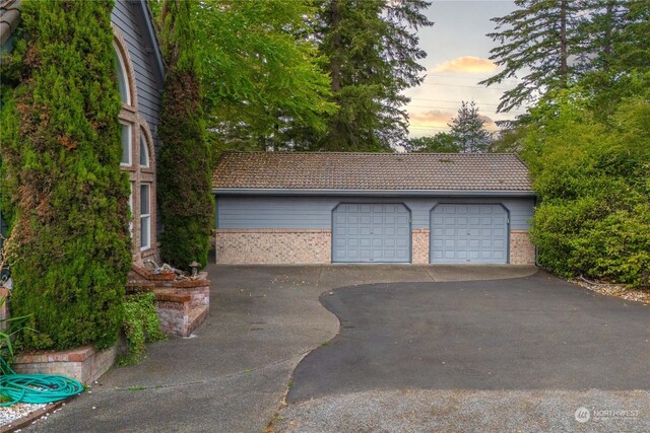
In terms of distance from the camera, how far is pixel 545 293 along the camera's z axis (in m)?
10.4

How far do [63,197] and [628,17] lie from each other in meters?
25.7

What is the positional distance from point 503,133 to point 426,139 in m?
6.94

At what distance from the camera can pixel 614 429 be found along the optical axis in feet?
13.5

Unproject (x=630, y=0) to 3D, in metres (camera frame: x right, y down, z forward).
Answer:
(14.35, -10.17, 21.91)

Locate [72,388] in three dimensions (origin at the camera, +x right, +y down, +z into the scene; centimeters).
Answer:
(-259, 177, 477)

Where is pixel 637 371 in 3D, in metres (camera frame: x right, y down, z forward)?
(3.68, 1.83, 5.49)

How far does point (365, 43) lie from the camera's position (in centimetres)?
2145

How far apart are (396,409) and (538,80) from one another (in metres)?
23.7

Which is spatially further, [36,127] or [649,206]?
[649,206]

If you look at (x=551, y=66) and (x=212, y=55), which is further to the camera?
(x=551, y=66)

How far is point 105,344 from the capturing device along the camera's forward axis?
527cm

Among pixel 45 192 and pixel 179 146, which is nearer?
pixel 45 192

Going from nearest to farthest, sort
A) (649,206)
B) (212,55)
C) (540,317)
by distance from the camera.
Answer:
(540,317)
(649,206)
(212,55)

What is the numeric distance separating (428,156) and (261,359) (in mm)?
12467

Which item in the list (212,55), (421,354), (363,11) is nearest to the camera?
(421,354)

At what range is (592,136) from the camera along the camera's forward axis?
1298 cm

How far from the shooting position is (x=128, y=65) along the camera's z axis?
25.7 ft

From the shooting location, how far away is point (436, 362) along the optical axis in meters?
5.85

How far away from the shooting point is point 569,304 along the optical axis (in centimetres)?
923

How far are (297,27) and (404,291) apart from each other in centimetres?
1151

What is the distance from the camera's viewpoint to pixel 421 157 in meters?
16.8

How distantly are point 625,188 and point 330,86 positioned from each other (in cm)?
1421
